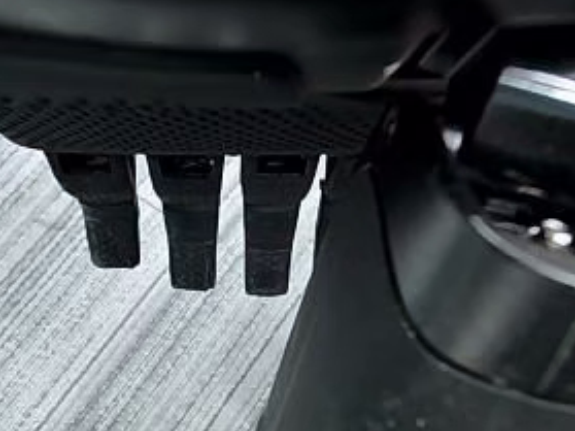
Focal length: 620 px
Range to the surface at (440, 69)?
A) 132mm
B) 32mm
C) 65mm
C) 65mm
Please report the distance between the lens and the surface at (3, 306).
A) 957mm
B) 512mm
C) 3341mm
D) 1789mm
B) 512mm
Estimate the camera's range to the surface at (50, 192).
A) 1132mm
B) 560mm
C) 277mm
D) 2290mm
B) 560mm
Is the surface at (73, 281) in front of the surface at (235, 79), as seen from the camera?
A) No
B) Yes
A) No
Estimate depth: the surface at (553, 77).
A) 60mm
B) 7mm
C) 30mm
D) 15mm
A) 60mm
